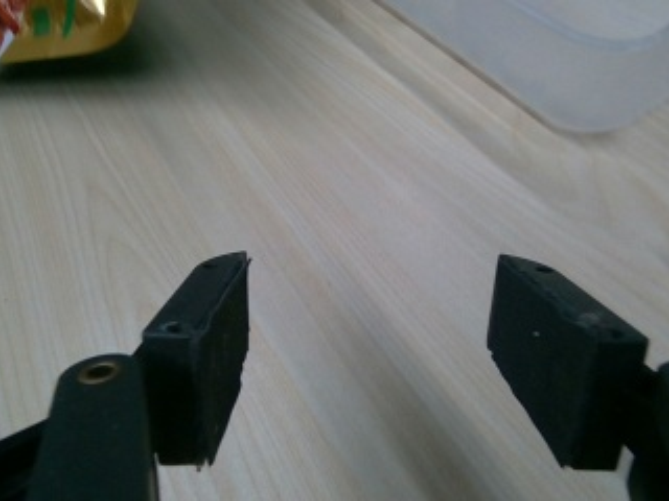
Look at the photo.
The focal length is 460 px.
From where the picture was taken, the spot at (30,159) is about ten inches away.
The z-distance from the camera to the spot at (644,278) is six inches.
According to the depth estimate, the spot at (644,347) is three inches from the camera.
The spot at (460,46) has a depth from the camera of nine inches.
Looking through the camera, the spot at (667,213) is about seven inches away.
